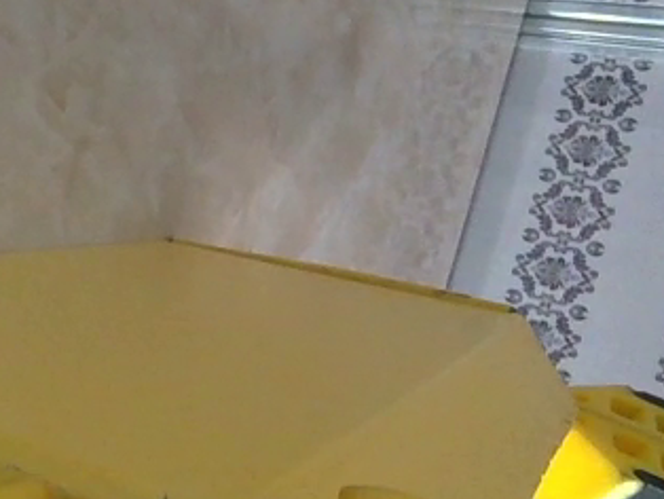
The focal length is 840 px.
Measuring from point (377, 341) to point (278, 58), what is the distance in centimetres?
20.1

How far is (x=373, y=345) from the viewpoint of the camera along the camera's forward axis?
191 mm

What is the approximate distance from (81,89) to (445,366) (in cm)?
14.1

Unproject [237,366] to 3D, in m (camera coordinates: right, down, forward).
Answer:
(-0.018, 0.022, 0.155)

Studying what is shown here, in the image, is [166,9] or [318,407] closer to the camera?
[318,407]

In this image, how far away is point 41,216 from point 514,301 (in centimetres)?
61.1

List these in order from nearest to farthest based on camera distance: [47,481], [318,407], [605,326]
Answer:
[47,481] < [318,407] < [605,326]

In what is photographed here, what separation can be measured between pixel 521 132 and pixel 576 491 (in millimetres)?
623

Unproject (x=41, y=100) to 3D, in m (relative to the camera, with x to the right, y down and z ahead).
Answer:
(-0.085, -0.044, 0.234)

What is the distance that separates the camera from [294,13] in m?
0.37

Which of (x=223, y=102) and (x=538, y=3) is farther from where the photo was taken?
(x=538, y=3)

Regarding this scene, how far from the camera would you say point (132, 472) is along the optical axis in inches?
3.86

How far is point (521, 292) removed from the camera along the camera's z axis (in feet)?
2.62

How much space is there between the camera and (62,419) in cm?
11.2

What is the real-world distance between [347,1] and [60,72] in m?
0.21

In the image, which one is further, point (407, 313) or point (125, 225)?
point (125, 225)

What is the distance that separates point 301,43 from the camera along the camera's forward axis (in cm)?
38.2

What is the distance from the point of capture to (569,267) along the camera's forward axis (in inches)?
31.22

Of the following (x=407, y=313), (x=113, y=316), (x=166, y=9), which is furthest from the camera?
(x=166, y=9)

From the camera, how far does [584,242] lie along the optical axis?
79.5 centimetres

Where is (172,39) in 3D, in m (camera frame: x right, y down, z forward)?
(-0.056, -0.075, 0.289)

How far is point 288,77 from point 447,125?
0.27m

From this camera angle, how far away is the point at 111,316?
178mm
